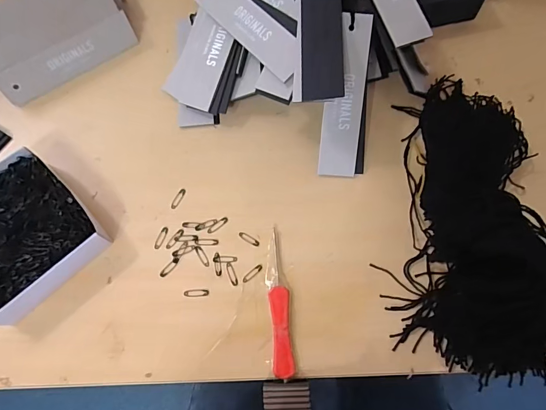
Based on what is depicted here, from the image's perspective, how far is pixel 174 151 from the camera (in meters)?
0.339

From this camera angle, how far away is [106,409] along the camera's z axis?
2.970 feet

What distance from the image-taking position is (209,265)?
0.299 m

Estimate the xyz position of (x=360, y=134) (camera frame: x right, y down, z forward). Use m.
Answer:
(0.074, -0.059, 0.316)

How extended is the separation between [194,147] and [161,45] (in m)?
0.121

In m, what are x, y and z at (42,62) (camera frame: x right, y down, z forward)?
(-0.204, -0.126, 0.346)

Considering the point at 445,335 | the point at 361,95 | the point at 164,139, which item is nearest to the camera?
the point at 445,335

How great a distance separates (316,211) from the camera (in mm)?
313

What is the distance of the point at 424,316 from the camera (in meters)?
0.280

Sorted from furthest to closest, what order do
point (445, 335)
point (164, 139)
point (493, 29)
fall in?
1. point (493, 29)
2. point (164, 139)
3. point (445, 335)

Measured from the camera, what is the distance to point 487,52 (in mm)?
372

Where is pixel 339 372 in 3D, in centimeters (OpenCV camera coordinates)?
(4.9, 12.3, 26.8)

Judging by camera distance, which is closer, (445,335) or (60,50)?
(445,335)

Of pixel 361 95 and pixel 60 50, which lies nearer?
pixel 361 95

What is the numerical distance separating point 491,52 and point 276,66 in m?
0.230

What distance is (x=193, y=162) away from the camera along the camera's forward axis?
1.095 ft

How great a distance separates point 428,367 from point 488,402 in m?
0.791

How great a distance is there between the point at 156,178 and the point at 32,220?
0.097 metres

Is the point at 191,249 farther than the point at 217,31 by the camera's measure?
No

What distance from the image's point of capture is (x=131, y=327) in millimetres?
285

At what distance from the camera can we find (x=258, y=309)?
0.286 m

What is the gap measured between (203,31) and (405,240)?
25.4 centimetres

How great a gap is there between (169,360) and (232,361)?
47 millimetres
